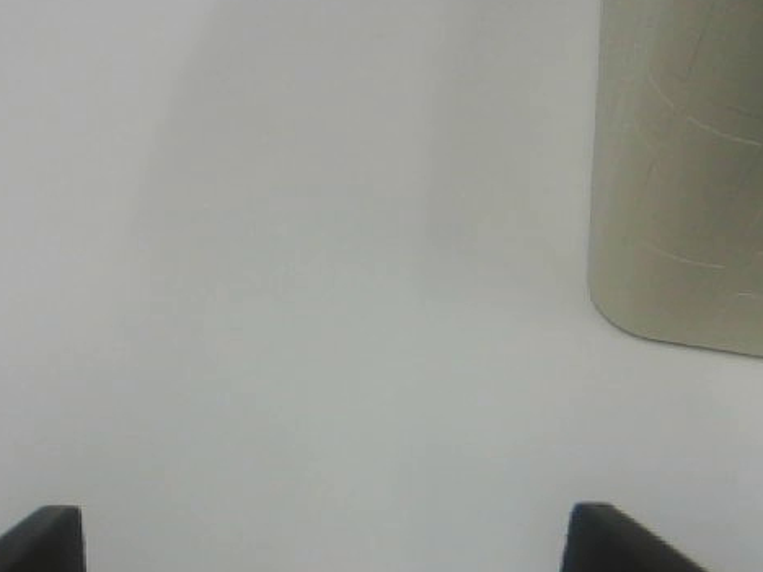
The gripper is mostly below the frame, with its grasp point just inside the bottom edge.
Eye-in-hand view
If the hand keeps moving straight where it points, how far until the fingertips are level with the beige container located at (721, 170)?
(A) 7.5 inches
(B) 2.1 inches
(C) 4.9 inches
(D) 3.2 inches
A

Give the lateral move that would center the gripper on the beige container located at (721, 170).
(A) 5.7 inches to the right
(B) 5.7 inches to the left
A

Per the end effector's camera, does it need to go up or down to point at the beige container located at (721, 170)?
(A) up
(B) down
A

